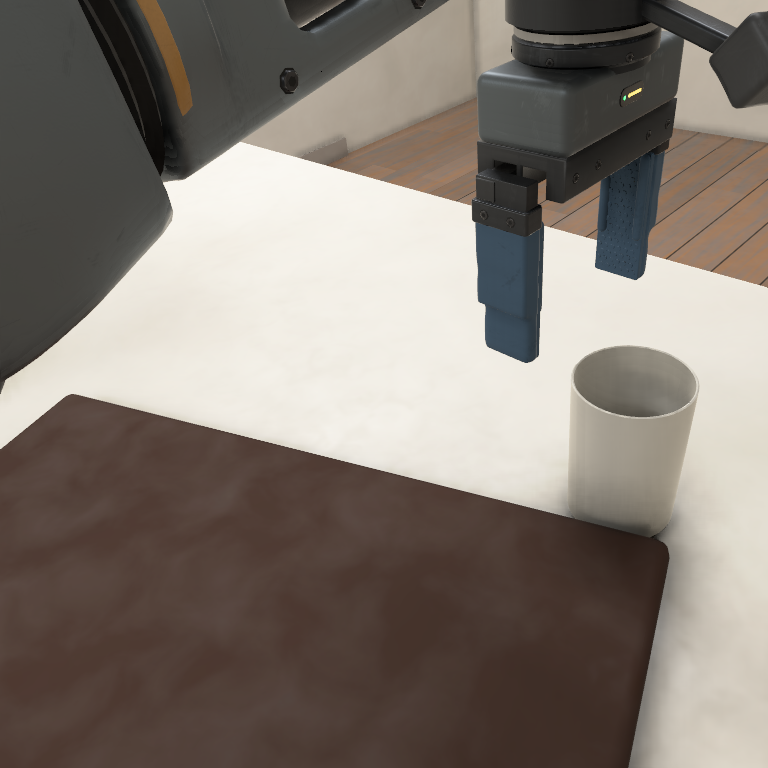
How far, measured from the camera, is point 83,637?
405 mm

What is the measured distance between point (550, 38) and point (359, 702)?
0.32 metres

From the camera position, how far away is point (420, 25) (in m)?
3.29

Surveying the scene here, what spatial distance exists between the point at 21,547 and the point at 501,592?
30.6 cm

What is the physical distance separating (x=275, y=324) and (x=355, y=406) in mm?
158

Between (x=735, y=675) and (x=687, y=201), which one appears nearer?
(x=735, y=675)

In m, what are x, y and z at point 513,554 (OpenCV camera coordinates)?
(0.075, 0.099, 0.418)

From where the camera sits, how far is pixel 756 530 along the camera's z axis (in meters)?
0.43

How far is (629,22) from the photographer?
0.29 metres

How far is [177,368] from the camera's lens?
646 mm

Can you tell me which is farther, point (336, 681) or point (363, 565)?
point (363, 565)

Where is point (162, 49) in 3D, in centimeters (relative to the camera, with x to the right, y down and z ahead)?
(-4.3, -6.5, 14.1)

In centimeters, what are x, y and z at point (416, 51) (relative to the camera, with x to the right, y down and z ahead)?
(15.0, -153.1, 332.6)

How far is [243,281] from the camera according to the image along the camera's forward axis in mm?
765

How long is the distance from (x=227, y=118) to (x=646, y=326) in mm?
524

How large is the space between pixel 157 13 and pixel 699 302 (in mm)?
594

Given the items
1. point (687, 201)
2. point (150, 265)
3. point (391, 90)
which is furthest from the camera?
point (391, 90)

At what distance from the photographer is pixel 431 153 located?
3.15 meters

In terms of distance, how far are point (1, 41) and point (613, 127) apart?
0.877 ft

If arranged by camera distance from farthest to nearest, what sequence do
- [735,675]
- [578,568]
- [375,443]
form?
1. [375,443]
2. [578,568]
3. [735,675]

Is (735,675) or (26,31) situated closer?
(26,31)

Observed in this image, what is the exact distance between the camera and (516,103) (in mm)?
305

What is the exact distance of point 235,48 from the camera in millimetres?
159
